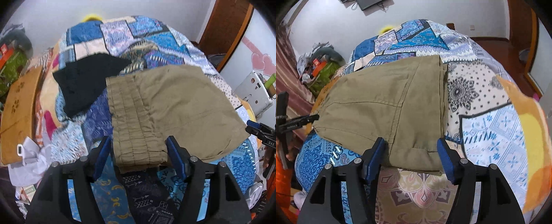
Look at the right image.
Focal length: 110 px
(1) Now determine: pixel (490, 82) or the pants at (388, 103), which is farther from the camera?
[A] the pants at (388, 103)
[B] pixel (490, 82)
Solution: B
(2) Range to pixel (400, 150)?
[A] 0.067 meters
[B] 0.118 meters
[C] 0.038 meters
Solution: B
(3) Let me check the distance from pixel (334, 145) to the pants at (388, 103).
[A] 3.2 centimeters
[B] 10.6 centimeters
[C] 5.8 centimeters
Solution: B
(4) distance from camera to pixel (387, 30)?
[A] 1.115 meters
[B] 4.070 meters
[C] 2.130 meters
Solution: A
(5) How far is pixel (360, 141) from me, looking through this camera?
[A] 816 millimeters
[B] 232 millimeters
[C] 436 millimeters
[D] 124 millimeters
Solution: D
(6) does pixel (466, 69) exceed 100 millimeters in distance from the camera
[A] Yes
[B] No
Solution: A
